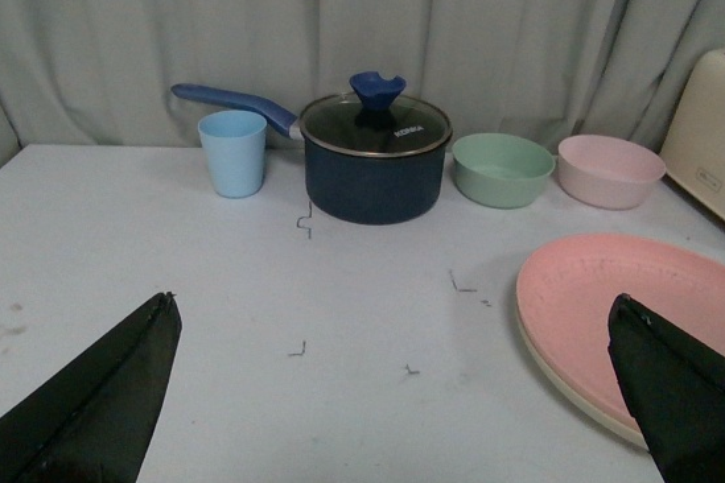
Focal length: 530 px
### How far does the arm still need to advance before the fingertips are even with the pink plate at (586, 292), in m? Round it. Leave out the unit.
0.28

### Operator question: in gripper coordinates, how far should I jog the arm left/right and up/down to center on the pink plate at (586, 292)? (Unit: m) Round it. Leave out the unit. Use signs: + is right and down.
(+0.22, +0.24)

